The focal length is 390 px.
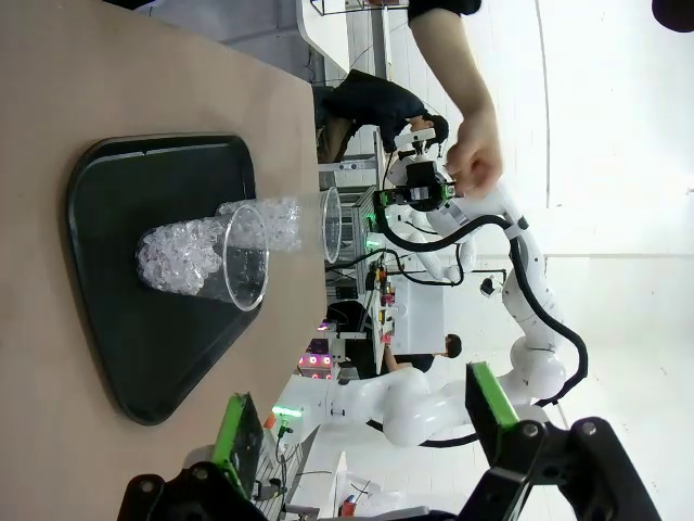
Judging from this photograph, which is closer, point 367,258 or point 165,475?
point 165,475

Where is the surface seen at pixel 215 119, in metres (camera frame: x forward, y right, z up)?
(0.444, -0.180, 0.205)

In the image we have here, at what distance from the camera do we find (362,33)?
336.0 centimetres

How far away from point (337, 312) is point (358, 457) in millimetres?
1267

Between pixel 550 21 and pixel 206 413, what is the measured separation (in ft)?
14.524

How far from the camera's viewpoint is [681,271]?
141.46 inches

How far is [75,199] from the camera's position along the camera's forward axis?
0.799 ft

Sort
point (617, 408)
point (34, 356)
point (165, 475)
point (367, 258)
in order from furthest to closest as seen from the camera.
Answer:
1. point (617, 408)
2. point (367, 258)
3. point (165, 475)
4. point (34, 356)

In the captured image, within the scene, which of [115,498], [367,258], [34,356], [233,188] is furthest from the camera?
[367,258]

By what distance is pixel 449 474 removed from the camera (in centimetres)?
280.6

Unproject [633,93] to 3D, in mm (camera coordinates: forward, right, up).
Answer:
(3102, 2978, 2027)

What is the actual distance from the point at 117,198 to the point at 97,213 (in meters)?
0.029

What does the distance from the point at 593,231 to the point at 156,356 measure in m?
4.441

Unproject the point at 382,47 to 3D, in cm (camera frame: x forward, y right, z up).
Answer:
(322.6, 23.5, 221.3)

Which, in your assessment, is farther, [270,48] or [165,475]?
[270,48]

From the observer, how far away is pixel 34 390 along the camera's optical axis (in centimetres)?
20.7

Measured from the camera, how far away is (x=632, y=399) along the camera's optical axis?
316.9cm

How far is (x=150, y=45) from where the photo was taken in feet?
0.977

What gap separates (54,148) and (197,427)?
355 millimetres

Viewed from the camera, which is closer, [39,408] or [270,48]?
[39,408]

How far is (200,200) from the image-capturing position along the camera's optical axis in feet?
1.404

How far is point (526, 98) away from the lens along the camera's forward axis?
3.417 meters

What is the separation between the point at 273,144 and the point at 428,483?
9.435ft
